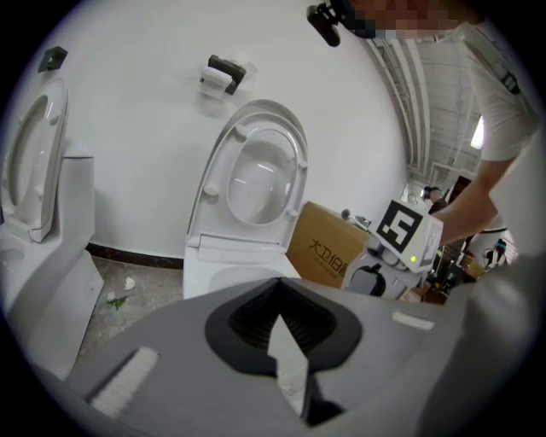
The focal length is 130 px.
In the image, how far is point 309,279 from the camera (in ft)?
2.585

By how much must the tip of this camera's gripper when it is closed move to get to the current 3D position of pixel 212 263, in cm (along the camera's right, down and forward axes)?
(-18.7, 7.7, 22.5)

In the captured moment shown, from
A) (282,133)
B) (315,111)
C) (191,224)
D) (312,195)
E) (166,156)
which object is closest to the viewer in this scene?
(191,224)

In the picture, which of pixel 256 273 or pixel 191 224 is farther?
pixel 256 273

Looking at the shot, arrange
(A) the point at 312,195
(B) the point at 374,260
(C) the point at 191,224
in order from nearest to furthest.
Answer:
(B) the point at 374,260 → (C) the point at 191,224 → (A) the point at 312,195

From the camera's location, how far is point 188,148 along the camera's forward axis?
1.543ft

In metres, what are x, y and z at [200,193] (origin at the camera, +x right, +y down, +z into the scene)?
(-0.200, -0.066, 0.318)

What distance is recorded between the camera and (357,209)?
1389mm

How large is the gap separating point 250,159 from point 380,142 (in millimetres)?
1683

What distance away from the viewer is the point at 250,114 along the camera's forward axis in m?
0.311

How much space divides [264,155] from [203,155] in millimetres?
303

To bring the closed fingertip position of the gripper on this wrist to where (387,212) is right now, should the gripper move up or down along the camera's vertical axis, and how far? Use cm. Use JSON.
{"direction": "up", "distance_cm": 6.0}

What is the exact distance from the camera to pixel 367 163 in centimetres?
113.7

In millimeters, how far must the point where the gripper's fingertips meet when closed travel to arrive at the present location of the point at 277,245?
417

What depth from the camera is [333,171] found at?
3.096 feet

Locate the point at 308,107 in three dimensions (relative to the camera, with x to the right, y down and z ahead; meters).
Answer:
(0.204, -0.670, 0.624)

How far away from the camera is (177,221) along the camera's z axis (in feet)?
1.887

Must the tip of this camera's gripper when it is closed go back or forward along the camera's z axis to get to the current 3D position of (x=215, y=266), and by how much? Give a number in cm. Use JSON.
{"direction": "forward", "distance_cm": 22.2}

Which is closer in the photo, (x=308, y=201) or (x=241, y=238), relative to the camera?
(x=241, y=238)

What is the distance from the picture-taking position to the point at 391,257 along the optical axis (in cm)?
13.4

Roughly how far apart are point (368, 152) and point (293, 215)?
4.134ft

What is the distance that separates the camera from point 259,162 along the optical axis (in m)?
0.442

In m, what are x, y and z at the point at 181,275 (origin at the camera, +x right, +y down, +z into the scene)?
(-0.579, 0.358, 0.657)

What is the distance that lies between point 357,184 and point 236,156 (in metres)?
1.288

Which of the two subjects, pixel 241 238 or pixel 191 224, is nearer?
pixel 191 224

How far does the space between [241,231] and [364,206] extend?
1646 millimetres

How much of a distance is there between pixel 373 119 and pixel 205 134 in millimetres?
1535
